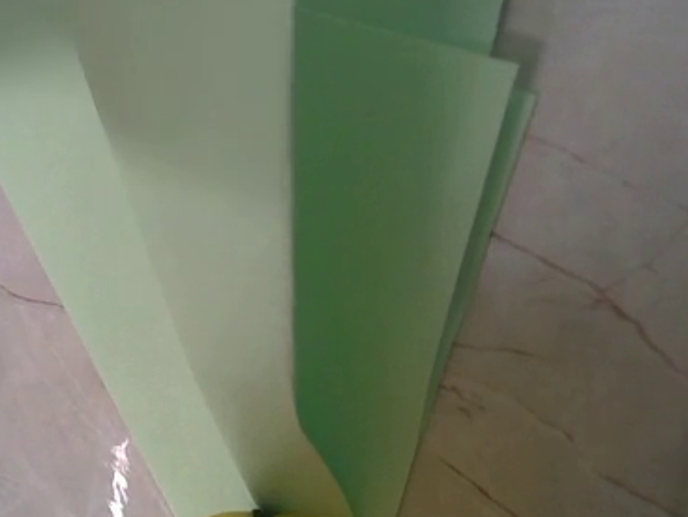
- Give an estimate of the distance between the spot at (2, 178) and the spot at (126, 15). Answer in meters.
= 0.038
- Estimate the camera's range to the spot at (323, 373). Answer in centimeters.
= 7.8
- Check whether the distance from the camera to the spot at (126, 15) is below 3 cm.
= no
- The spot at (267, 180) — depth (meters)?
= 0.074
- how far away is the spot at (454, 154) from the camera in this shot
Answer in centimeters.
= 6.3
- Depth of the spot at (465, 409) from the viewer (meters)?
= 0.071
